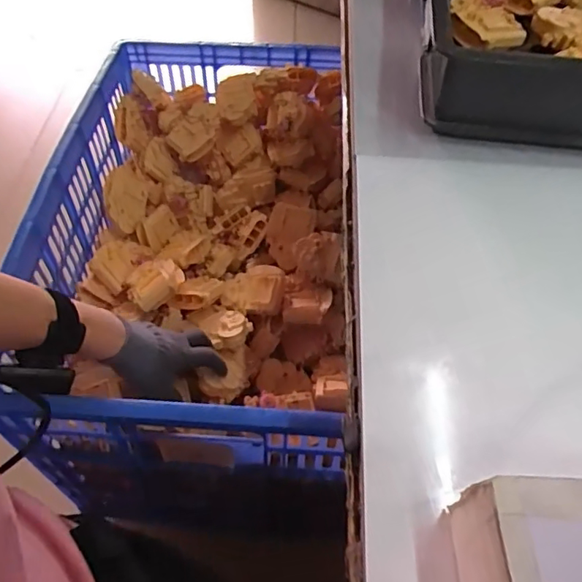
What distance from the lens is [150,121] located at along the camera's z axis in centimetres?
87.3

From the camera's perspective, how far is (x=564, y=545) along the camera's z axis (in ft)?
0.839

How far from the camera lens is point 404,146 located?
0.511 m

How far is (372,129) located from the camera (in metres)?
0.516

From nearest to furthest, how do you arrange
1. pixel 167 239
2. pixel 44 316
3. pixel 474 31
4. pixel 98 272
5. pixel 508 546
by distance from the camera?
pixel 508 546, pixel 44 316, pixel 474 31, pixel 98 272, pixel 167 239

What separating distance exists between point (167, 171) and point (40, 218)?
26.6 cm

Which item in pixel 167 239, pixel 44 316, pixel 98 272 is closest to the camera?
pixel 44 316

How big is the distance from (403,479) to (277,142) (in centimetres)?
62.7

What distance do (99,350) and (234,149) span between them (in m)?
0.466

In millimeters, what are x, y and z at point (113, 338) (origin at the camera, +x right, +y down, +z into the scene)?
(-172, 46, 520)

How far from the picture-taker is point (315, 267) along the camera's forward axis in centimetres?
75.3

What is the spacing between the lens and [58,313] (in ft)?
1.576

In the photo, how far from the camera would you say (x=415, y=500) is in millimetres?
332

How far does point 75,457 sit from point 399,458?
1.365 ft

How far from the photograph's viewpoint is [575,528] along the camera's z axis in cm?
26.0

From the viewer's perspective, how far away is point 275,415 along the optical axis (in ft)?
1.597

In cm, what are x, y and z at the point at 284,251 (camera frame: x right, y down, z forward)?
(-1.0, -5.6, 77.3)

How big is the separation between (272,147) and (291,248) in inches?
8.04

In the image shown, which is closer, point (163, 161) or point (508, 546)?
point (508, 546)

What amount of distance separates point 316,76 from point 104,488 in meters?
0.664

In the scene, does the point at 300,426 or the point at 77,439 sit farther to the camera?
the point at 77,439

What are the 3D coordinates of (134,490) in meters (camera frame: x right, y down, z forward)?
(-0.202, 0.257, 0.699)

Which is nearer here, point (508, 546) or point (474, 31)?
point (508, 546)
